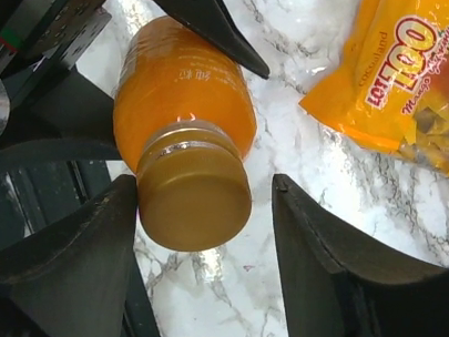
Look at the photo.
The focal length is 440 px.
Would the yellow snack packet located at (442, 84) take up less of the picture if it were relocated to the bottle located at (183, 111)'s position? Return JSON. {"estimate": "no"}
To crop this photo so the yellow snack packet located at (442, 84) is cut out but the bottle located at (183, 111) stays in, which side should be trimmed: right or left? Return JSON. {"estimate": "right"}
Rotate the picture 90 degrees clockwise. Does the bottle located at (183, 111) end up below or above the yellow snack packet located at (442, 84)? Return JSON. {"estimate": "above"}
In a camera coordinate system whose z axis points into the scene, would the yellow snack packet located at (442, 84) sit at a lower z than the bottle located at (183, 111)? Return JSON. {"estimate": "no"}
